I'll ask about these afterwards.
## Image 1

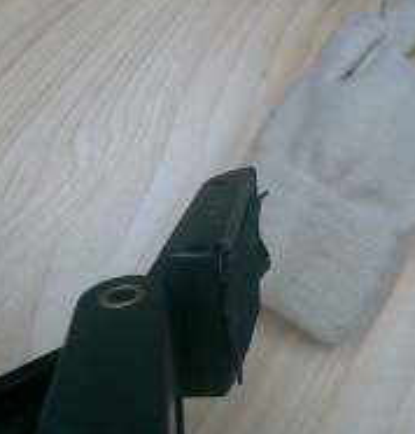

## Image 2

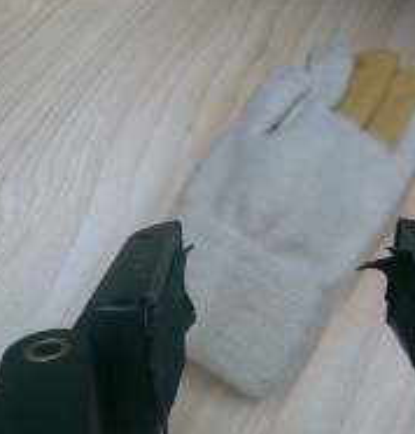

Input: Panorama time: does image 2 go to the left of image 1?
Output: no
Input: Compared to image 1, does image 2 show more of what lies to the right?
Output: yes
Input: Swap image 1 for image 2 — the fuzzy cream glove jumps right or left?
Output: left
